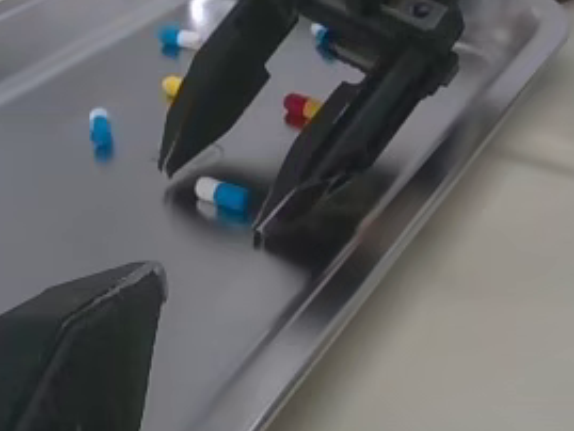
**Tell me: point (86, 165) or point (549, 425), which is nearer the camera?
A: point (86, 165) B: point (549, 425)**
B

**Point (506, 310) or point (229, 423), farther from camera?
A: point (506, 310) B: point (229, 423)**
A

**between point (50, 372) and point (410, 372) which is further from camera
A: point (50, 372) B: point (410, 372)**
B

**How far away from the viewer does point (254, 50) sit?
A: 14.9 cm B: 27.5 cm**
B

